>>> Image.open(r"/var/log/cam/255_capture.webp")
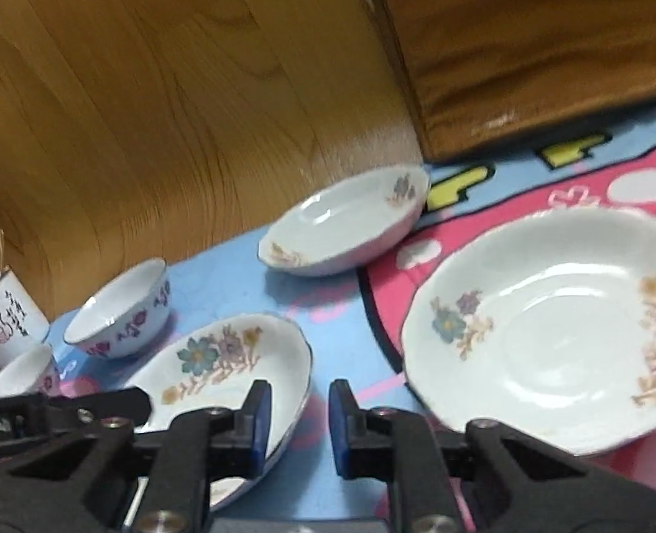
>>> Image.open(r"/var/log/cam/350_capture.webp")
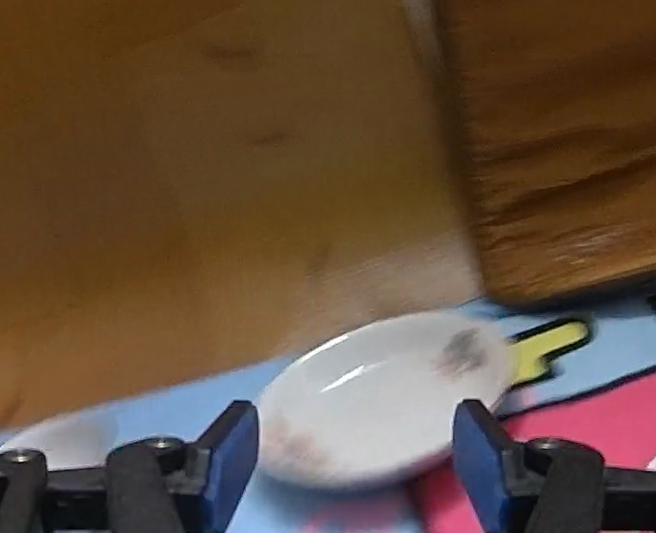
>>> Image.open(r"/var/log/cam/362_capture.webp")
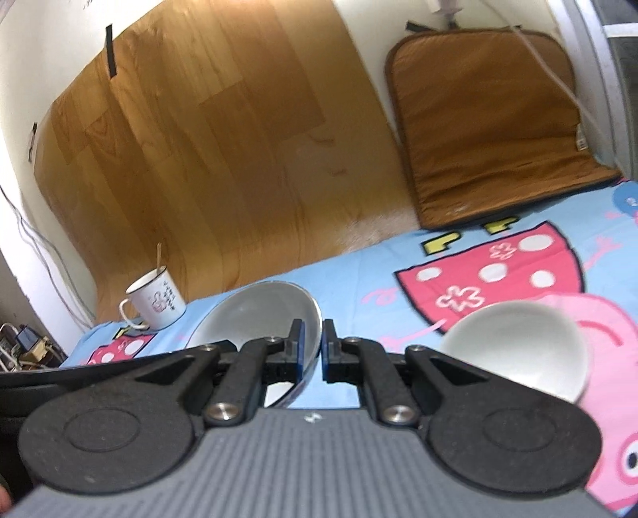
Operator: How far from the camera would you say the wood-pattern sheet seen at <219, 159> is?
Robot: around 468 millimetres
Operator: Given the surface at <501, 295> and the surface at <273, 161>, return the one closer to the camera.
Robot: the surface at <501, 295>
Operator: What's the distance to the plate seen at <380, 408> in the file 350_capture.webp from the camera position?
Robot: around 287 millimetres
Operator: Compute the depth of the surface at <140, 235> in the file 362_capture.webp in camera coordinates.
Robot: around 554 millimetres
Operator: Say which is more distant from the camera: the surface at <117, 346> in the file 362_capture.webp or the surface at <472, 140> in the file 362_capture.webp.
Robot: the surface at <117, 346> in the file 362_capture.webp
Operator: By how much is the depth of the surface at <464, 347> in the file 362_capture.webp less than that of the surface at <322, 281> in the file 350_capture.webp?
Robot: 252 millimetres
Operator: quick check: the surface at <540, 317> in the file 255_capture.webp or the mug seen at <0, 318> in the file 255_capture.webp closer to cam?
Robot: the surface at <540, 317> in the file 255_capture.webp
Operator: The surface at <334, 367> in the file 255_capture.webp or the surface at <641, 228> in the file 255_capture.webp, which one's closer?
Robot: the surface at <641, 228> in the file 255_capture.webp
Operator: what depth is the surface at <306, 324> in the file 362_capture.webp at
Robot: around 146 millimetres
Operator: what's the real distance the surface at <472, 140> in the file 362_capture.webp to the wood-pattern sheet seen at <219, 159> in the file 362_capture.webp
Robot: around 412 millimetres
